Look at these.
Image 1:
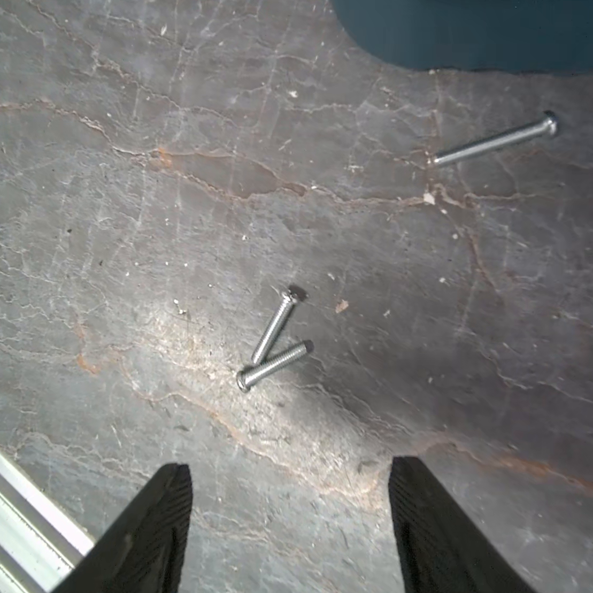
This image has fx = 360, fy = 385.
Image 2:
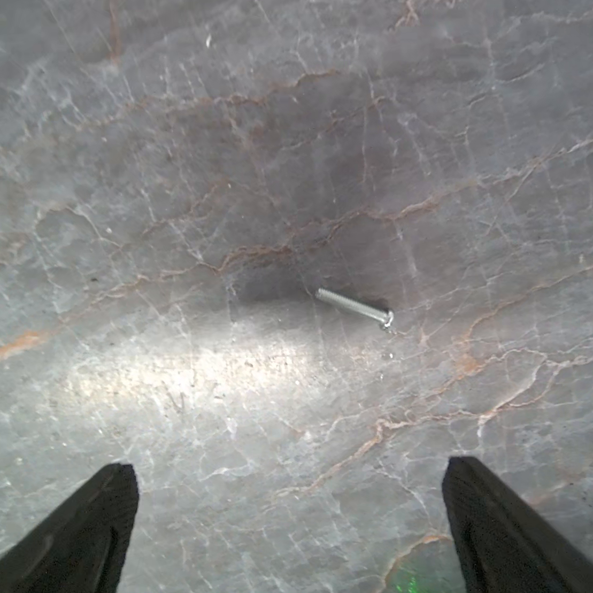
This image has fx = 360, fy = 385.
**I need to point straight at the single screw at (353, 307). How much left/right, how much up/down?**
0.025 metres right and 0.014 metres up

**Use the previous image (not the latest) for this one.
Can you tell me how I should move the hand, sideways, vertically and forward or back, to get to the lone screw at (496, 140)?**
0.078 metres right, 0.073 metres up and 0.085 metres forward

